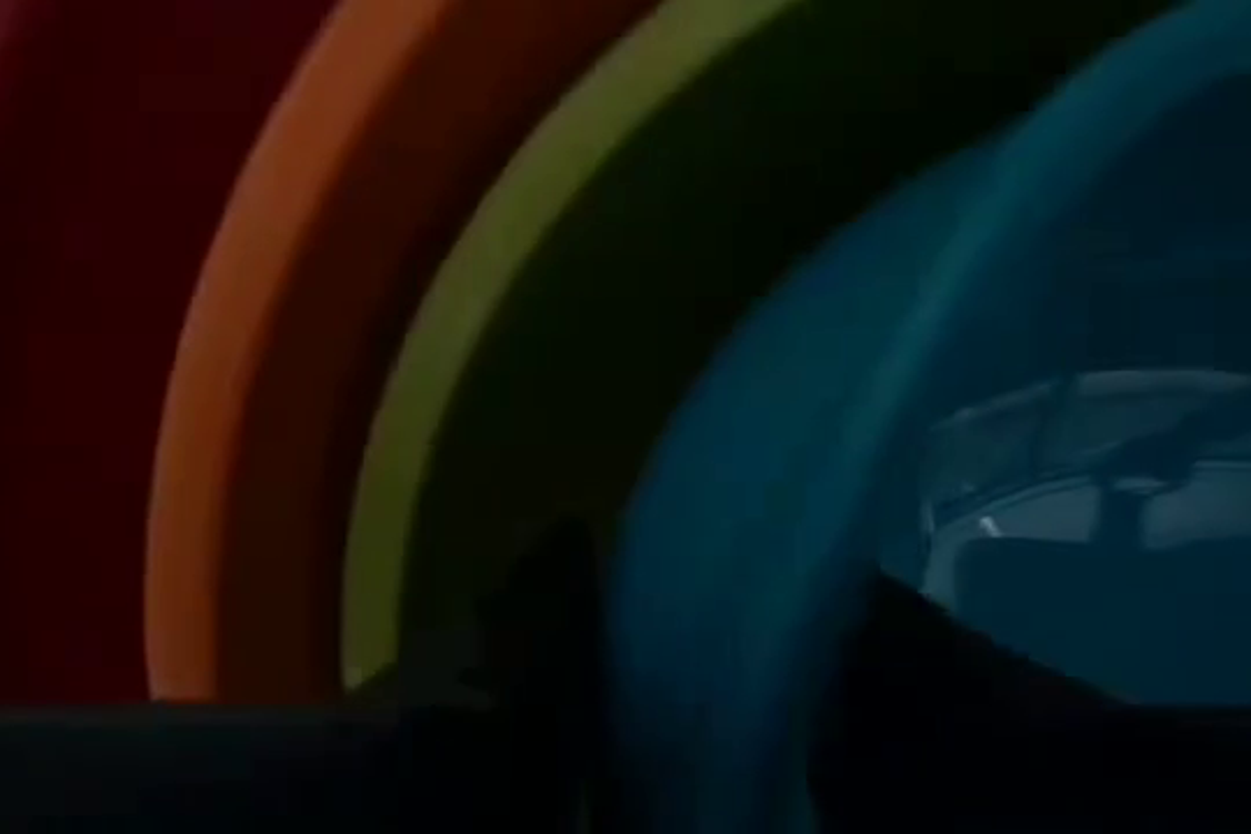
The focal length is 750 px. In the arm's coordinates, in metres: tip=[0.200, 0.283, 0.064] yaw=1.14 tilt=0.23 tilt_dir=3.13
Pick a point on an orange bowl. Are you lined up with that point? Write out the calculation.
Orange bowl: pixel (228, 397)
Going straight down, the gripper lands at: (696, 555)
Offset right in the picture ≈ -0.049 m
Offset up in the picture ≈ 0.026 m
Picture right, in the arm's axes = (cos(yaw), sin(yaw)) = (cos(1.14), sin(1.14)) = (0.418, 0.909)
Picture up, in the arm's axes = (-sin(yaw), cos(yaw)) = (-0.909, 0.418)
Move = offset right × picture right + offset up × picture up = -0.049 × (0.418, 0.909) + 0.026 × (-0.909, 0.418) = (-0.044, -0.034) m
Goal = tip + move = (0.200, 0.283) + (-0.044, -0.034) = (0.156, 0.249) m
Length of the move = √((-0.044)² + (-0.034)²) = 0.056 m
Lined up (within 0.02 m)? 0.056 ≥ 0.02, so no
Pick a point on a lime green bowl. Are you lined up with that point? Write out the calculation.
Lime green bowl: pixel (448, 369)
Going straight down, the gripper lands at: (696, 555)
Offset right in the picture ≈ -0.028 m
Offset up in the picture ≈ 0.028 m
Picture right, in the arm's axes = (cos(yaw), sin(yaw)) = (cos(1.14), sin(1.14)) = (0.418, 0.909)
Picture up, in the arm's axes = (-sin(yaw), cos(yaw)) = (-0.909, 0.418)
Move = offset right × picture right + offset up × picture up = -0.028 × (0.418, 0.909) + 0.028 × (-0.909, 0.418) = (-0.037, -0.014) m
Goal = tip + move = (0.200, 0.283) + (-0.037, -0.014) = (0.163, 0.269) m
Length of the move = √((-0.037)² + (-0.014)²) = 0.040 m
Lined up (within 0.02 m)? 0.040 ≥ 0.02, so no
